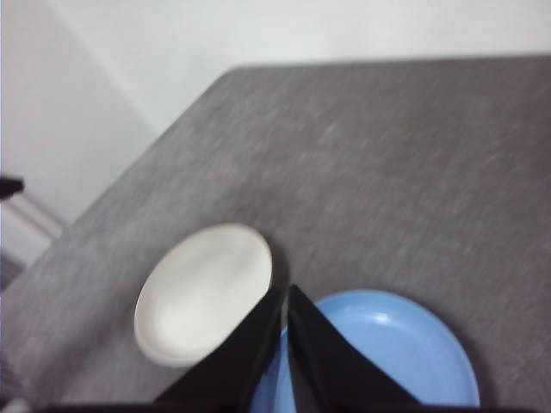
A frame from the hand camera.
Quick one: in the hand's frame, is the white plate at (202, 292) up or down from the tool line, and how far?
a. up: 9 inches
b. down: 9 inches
b
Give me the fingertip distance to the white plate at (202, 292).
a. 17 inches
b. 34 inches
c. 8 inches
a
